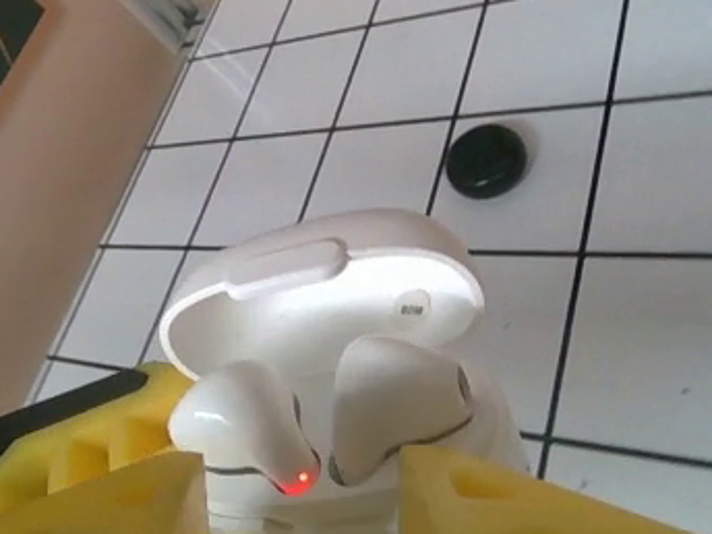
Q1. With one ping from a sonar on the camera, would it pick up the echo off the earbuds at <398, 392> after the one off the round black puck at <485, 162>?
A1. no

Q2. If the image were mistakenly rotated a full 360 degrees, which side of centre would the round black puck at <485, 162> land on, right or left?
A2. right

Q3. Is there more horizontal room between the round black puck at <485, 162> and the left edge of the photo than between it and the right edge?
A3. yes

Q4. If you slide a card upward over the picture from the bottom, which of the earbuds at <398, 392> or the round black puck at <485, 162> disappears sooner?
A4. the earbuds

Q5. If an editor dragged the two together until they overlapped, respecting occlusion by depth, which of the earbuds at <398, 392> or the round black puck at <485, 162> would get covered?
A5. the round black puck

